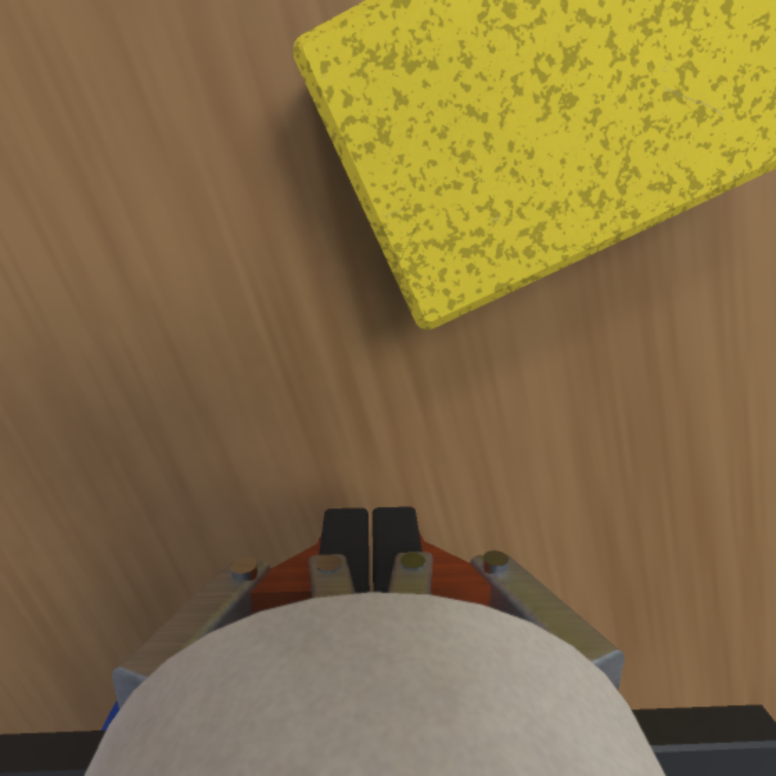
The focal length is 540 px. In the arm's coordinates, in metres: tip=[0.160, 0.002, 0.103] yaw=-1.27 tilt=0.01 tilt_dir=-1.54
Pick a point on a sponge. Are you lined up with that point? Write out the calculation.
Sponge: pixel (536, 128)
Where the gripper would land: (368, 469)
Offset right in the image ≈ 0.031 m
Offset up in the image ≈ 0.087 m
Image right, in the arm's axes = (cos(yaw), sin(yaw)) = (cos(-1.27), sin(-1.27)) = (0.296, -0.955)
Image up, in the arm's axes = (-sin(yaw), cos(yaw)) = (0.955, 0.296)
Move = offset right × image right + offset up × image up = 0.031 × (0.296, -0.955) + 0.087 × (0.955, 0.296) = (0.092, -0.004) m
Goal = tip + move = (0.160, 0.002) + (0.092, -0.004) = (0.252, -0.002) m
Length of the move = √(0.092² + (-0.004)²) = 0.092 m
Lined up (within 0.02 m)? 0.092 ≥ 0.02, so no
